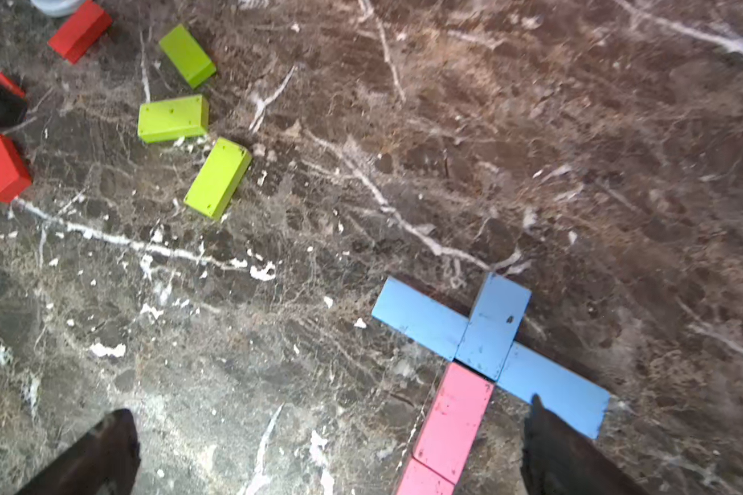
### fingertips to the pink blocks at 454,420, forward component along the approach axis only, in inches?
3.9 inches along the approach axis.

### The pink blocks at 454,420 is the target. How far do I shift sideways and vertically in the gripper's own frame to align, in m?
Move 0.080 metres right and 0.133 metres down.

